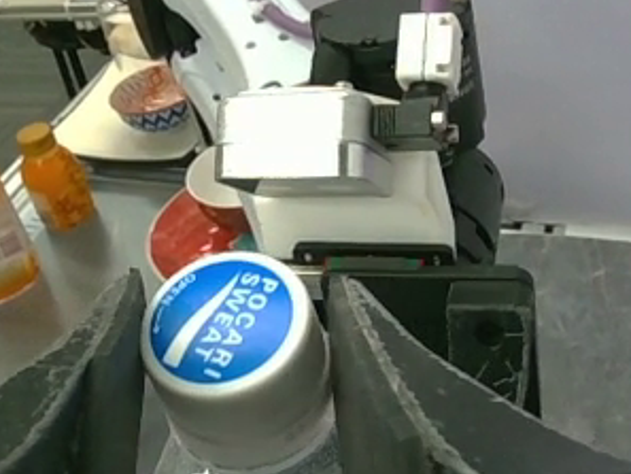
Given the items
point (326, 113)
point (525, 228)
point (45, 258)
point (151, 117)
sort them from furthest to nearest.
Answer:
point (151, 117) > point (45, 258) > point (525, 228) > point (326, 113)

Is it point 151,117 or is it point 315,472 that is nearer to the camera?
point 315,472

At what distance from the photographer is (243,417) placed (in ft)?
0.423

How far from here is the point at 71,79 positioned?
78.35 inches

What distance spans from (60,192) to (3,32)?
281.0 centimetres

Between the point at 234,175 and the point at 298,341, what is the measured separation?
0.316 ft

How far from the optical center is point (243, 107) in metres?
0.220

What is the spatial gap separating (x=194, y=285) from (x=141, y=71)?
3.090 ft

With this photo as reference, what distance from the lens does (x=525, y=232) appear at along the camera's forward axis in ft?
2.683

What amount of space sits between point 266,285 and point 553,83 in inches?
27.61

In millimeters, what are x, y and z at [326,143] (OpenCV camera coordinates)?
(2, -24, 212)

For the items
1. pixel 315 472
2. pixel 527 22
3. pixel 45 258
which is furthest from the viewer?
pixel 45 258

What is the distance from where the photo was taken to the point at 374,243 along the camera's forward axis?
254 millimetres

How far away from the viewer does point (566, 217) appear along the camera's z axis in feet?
2.878

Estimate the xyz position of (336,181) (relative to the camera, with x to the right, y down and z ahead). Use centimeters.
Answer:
(0.5, -1.4, 21.6)

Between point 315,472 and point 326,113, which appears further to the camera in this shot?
point 326,113

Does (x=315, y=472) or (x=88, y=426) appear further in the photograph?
(x=315, y=472)

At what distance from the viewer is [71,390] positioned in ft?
0.305

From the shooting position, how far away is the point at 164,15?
0.547 metres

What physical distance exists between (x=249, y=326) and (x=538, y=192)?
2.552 feet

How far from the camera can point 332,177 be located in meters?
0.213

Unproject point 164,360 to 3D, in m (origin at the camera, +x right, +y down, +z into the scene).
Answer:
(-0.024, 0.019, 0.130)
